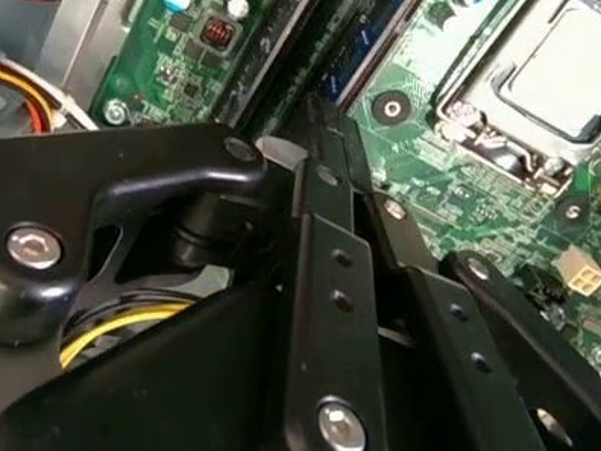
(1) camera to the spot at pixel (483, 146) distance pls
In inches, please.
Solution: It's 7.5 inches away.
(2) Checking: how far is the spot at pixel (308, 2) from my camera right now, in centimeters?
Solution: It's about 15.0 centimeters away.
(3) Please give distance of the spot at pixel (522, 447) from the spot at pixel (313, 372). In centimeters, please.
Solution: Straight line: 2.8 centimeters.
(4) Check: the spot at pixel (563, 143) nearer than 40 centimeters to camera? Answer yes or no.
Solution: Yes
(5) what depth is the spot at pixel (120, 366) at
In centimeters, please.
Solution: Roughly 6.9 centimeters from the viewpoint.
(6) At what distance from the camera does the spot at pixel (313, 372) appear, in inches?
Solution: I'd estimate 2.8 inches.
